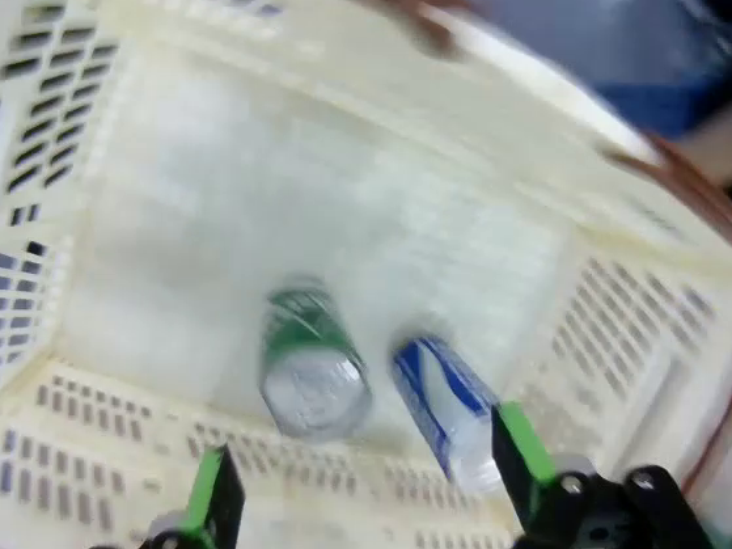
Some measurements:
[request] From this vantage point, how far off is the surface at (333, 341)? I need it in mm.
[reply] 241
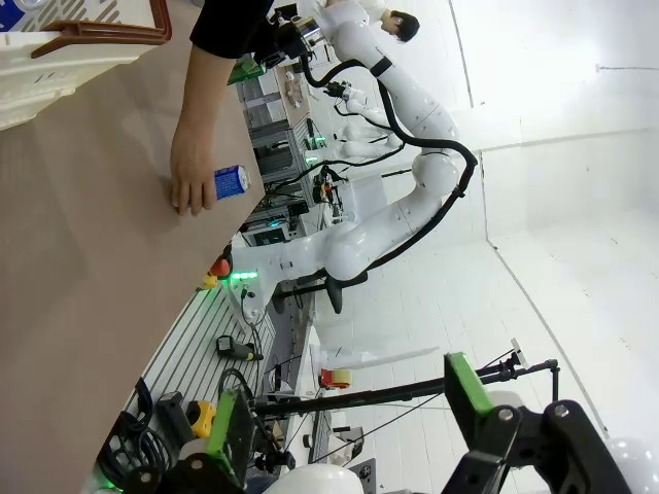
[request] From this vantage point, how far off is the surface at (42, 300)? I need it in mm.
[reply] 318
